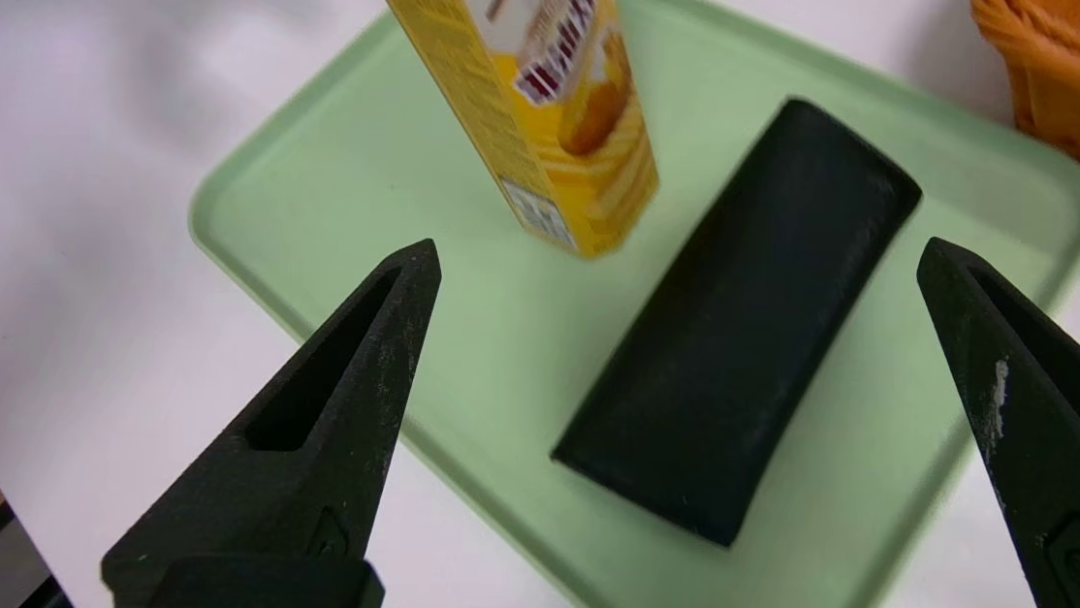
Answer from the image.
Q1. For the black pouch, the stationary target, which direction must the green tray at pixel x=357, y=176 be moved horizontally in the image?
(a) right (b) left
A1. a

Q2. Does the black pouch have a width larger than 40 millimetres?
(a) Yes (b) No
A2. a

Q3. Which direction on screen, down or up, brings the black pouch to the green tray at pixel x=357, y=176?
(a) up (b) down
A3. a

Q4. To reach the green tray at pixel x=357, y=176, which is stationary, would the black pouch move closer to the camera or farther from the camera?
(a) closer (b) farther
A4. b

